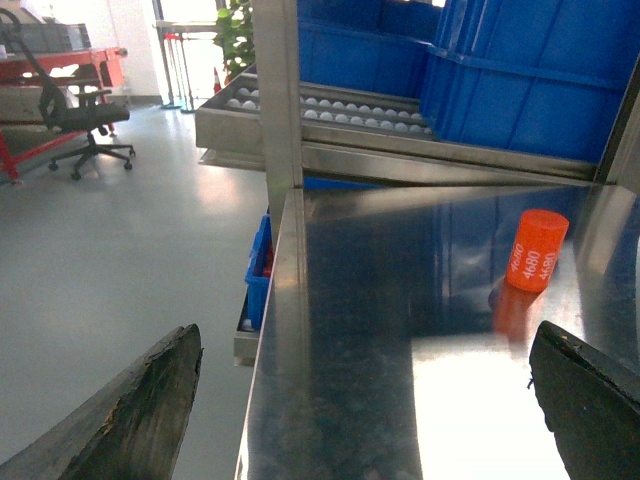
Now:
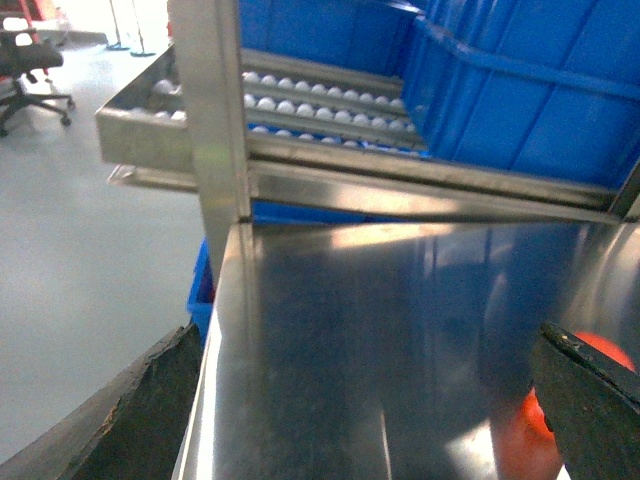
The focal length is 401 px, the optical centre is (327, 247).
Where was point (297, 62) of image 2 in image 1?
[334, 89]
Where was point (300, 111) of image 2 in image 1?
[337, 118]
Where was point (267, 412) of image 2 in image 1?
[322, 276]
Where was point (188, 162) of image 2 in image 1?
[257, 144]
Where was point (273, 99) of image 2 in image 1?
[316, 111]
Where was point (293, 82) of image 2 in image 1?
[331, 102]
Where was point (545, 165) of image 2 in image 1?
[536, 146]
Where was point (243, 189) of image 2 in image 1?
[298, 161]
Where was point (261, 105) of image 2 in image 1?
[307, 115]
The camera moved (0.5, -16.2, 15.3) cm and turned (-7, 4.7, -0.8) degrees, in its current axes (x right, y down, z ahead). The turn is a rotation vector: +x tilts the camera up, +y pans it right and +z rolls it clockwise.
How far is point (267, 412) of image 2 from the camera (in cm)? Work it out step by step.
In image 1: (322, 276)
Lens distortion: small
Corrected for the turn = (322, 276) rotated by (7, -4.7, 0.8) degrees = (289, 227)
Disparity in y = 227 - 412 = -185 px
Pixels from centre = 227 - 247 = -20 px
Depth = (focal length · move down - pixels from centre · move ahead) / disparity = (401 · (-16.2) - (-20) · 15.3) / (-185) = (-6496.2 - (-306)) / (-185) = -6190.2 / (-185) = 33.5 cm
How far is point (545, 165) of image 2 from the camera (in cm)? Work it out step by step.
In image 1: (536, 146)
Lens distortion: small
Corrected for the turn = (536, 146) rotated by (7, -4.7, 0.8) degrees = (504, 100)
Disparity in y = 100 - 165 = -65 px
Pixels from centre = 100 - 247 = -147 px
Depth = (focal length · move down - pixels from centre · move ahead) / disparity = (401 · (-16.2) - (-147) · 15.3) / (-65) = (-6496.2 - (-2249.1)) / (-65) = -4247.1 / (-65) = 65.3 cm
